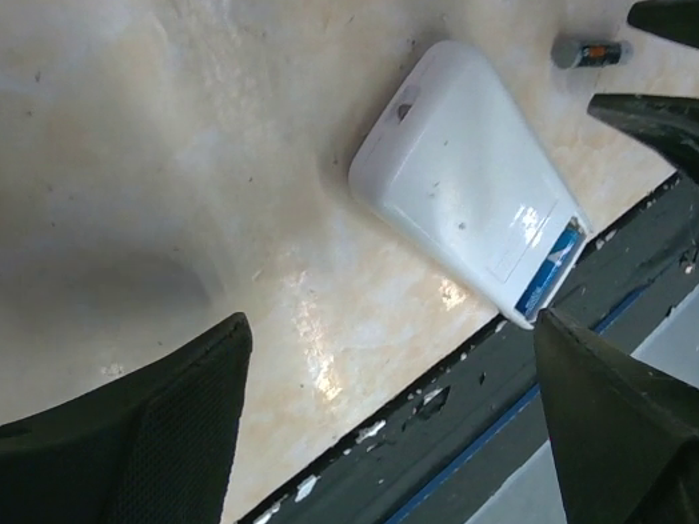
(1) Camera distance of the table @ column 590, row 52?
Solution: 20.0 cm from the camera.
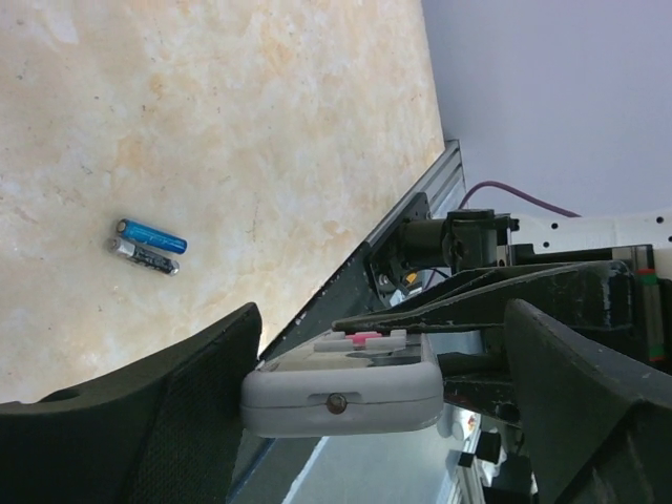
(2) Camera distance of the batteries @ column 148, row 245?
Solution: 28.2 cm from the camera.
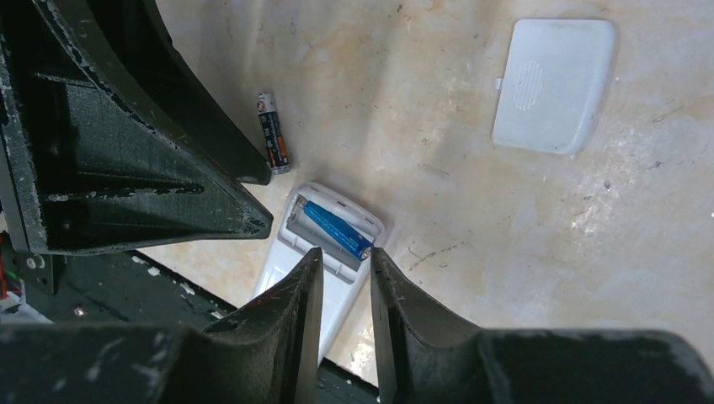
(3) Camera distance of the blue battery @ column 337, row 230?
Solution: 18.0 cm from the camera.
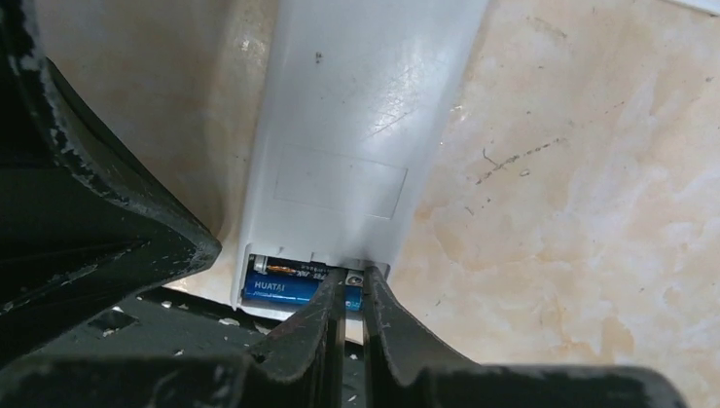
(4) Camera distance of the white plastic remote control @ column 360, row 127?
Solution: 12.0 cm from the camera.
